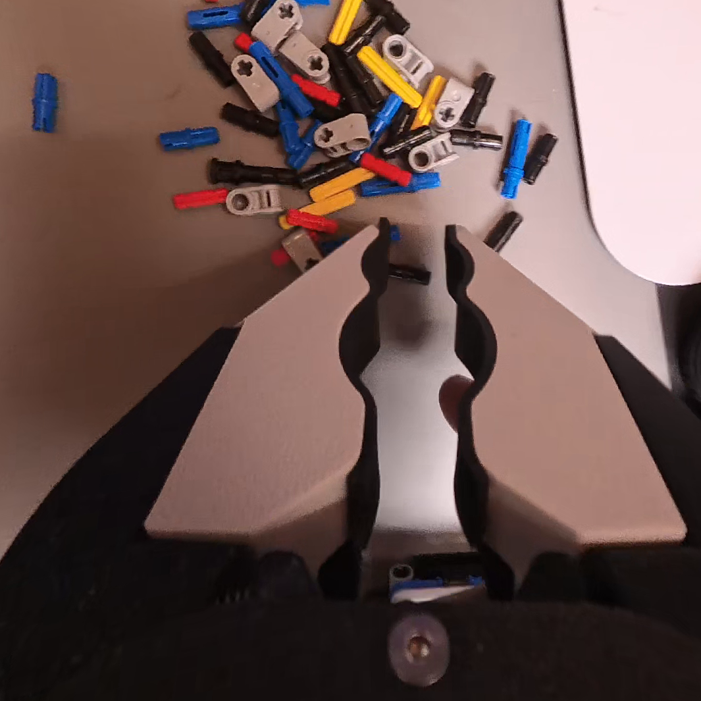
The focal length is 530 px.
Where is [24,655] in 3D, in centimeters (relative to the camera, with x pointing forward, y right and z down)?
(6.2, -3.1, 2.9)

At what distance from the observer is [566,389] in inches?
3.17

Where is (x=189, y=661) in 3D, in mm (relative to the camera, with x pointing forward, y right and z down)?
(56, -14, 28)

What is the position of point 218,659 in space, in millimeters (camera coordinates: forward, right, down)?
(55, -11, 27)

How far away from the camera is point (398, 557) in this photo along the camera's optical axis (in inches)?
7.16

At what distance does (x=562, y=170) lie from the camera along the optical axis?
0.507 feet

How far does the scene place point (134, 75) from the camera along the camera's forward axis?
15.5cm

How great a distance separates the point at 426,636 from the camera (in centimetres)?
5.6

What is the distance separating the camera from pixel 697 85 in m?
0.144

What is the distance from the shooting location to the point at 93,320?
6.69 inches

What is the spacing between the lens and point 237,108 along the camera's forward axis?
15.1 cm

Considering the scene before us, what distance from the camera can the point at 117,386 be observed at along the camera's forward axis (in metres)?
0.174
